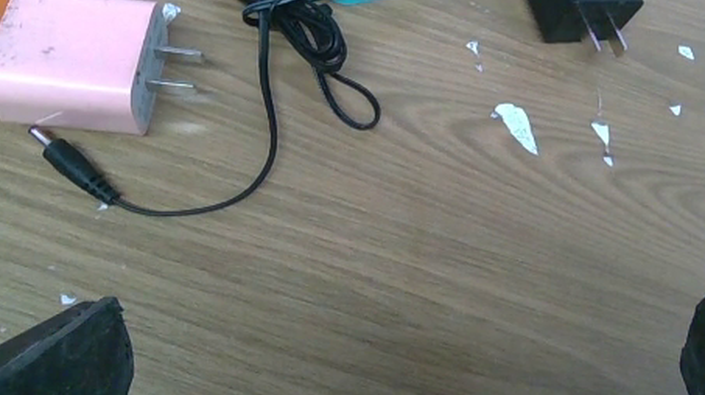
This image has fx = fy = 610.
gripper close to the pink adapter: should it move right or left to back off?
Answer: right
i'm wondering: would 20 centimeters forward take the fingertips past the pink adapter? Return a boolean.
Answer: True
